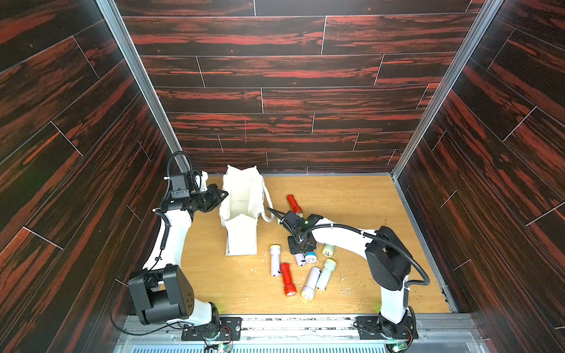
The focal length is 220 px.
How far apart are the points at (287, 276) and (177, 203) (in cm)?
49.4
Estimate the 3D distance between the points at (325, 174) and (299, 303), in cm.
71.8
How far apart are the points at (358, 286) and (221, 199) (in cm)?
61.7
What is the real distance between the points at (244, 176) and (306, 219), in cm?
35.1
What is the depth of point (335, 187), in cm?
116.8
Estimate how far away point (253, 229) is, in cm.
76.1
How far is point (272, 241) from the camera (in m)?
0.963
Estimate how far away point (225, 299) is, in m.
0.817
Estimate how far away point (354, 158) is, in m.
1.152
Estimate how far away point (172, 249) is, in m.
0.471
